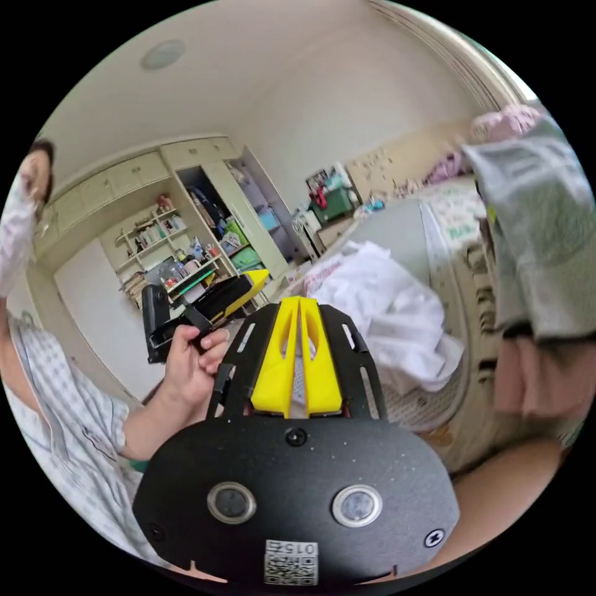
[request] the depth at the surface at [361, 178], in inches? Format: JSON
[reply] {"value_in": 93.6}
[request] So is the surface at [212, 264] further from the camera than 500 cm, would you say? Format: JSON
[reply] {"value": false}
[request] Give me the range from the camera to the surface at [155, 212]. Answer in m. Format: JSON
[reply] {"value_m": 2.594}
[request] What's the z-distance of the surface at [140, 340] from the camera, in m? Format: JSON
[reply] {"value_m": 2.584}
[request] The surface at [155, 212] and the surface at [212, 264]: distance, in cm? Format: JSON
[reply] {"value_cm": 174.0}
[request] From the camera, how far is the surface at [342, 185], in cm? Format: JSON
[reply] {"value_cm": 244.2}
